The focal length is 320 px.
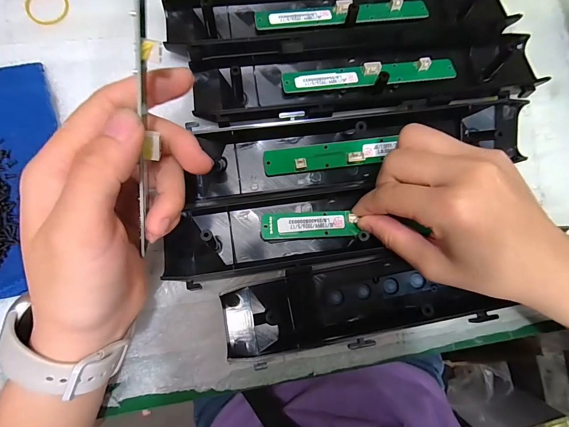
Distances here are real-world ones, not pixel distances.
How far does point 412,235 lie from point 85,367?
193mm

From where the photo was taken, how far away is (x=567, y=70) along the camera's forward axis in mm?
275

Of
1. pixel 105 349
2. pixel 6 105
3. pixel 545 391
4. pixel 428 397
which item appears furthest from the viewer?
pixel 545 391

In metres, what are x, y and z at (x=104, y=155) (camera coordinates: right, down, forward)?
(-0.071, -0.023, 0.125)

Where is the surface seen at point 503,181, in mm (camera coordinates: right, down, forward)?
(118, -17, 172)

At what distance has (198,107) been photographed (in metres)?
0.240

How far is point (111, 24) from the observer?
9.93 inches

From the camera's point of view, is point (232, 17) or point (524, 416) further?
point (524, 416)

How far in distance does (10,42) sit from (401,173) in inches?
11.78

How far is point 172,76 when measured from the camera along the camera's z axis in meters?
0.155

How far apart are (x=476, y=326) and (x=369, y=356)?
0.090m

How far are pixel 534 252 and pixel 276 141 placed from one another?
0.179 meters

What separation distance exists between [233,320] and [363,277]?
0.336 feet

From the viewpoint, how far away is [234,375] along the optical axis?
24.1cm

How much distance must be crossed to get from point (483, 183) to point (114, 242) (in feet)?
0.587

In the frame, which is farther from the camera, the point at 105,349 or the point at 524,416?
the point at 524,416

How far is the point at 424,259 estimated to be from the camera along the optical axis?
196 mm

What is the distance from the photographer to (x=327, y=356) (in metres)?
0.247

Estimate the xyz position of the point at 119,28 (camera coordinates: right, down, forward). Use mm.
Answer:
(-132, -147, 254)

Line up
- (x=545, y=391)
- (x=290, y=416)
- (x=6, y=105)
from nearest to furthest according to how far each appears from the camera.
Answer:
1. (x=6, y=105)
2. (x=290, y=416)
3. (x=545, y=391)

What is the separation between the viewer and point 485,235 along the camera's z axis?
164mm

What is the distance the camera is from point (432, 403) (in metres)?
0.369
